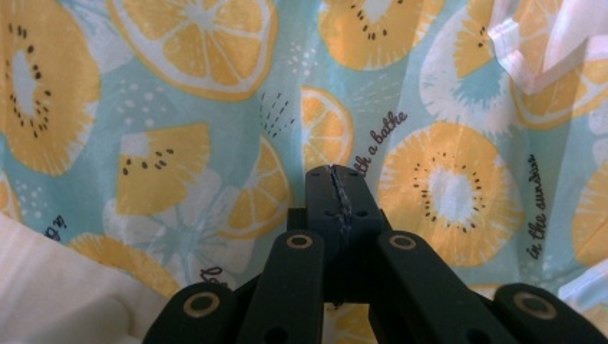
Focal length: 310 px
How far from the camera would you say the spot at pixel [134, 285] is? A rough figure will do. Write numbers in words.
Twelve centimetres.

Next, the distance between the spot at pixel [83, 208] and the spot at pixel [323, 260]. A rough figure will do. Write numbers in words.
Ten centimetres.

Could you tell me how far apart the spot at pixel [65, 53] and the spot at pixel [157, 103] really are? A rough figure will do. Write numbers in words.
Three centimetres.

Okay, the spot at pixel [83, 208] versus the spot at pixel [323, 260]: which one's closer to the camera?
The spot at pixel [323, 260].

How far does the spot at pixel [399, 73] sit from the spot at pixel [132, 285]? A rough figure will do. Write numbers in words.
Thirteen centimetres.

